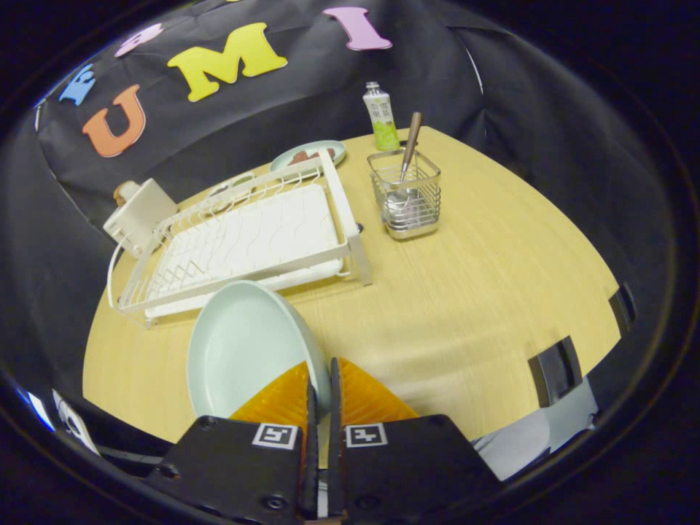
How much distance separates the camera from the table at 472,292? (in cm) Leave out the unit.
23.4

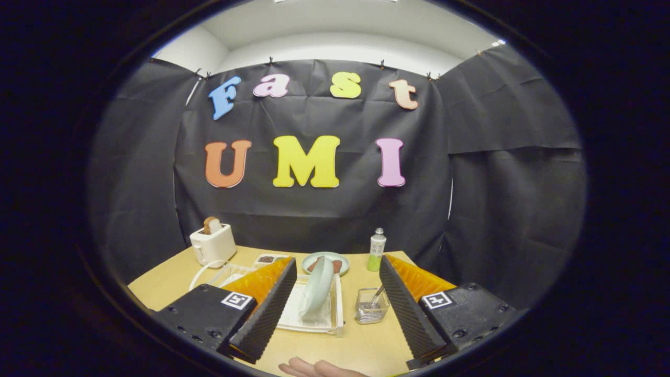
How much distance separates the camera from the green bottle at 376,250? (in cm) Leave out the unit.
60.5

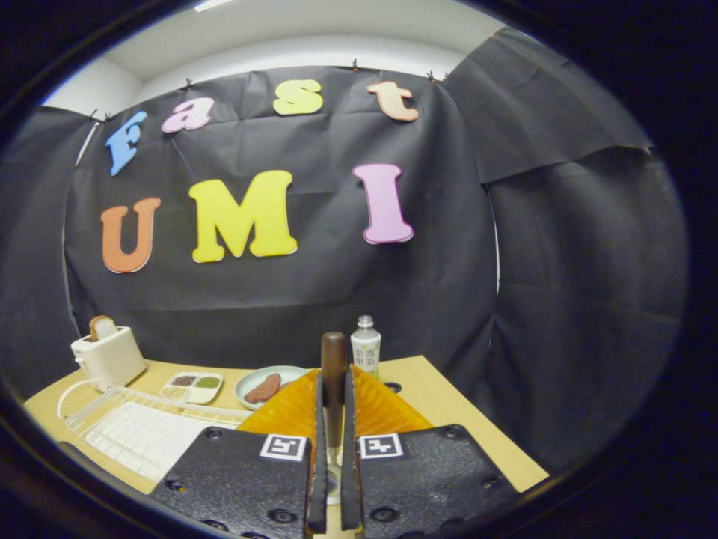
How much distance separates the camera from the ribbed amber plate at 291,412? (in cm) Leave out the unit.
8.4

